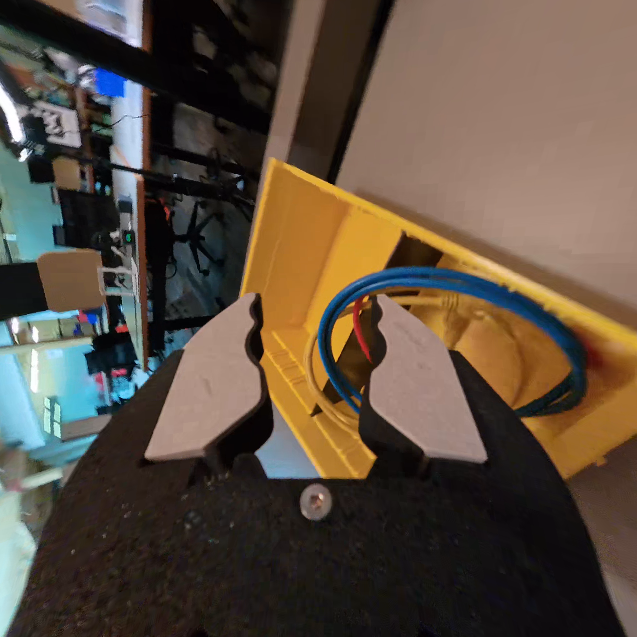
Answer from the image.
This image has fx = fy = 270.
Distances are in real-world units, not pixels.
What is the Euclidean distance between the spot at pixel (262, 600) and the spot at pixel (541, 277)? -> 231 millimetres.
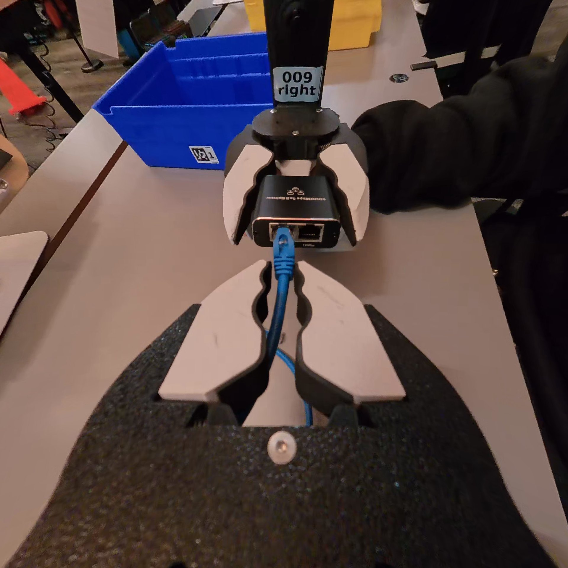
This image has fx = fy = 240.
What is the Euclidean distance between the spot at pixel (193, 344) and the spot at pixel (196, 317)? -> 13 millimetres.
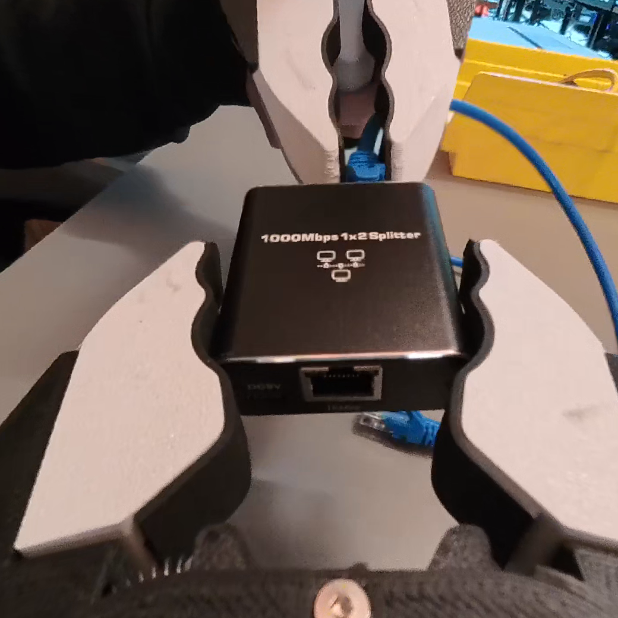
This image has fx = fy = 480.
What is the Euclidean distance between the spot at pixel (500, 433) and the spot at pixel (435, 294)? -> 36 millimetres.
